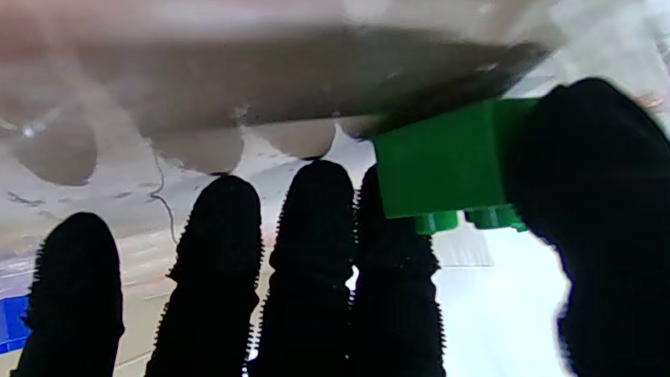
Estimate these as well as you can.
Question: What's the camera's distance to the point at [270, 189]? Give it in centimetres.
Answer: 13.5

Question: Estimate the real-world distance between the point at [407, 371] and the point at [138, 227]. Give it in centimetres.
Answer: 8.0

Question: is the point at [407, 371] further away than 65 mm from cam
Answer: yes

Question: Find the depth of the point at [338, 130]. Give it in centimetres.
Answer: 10.6

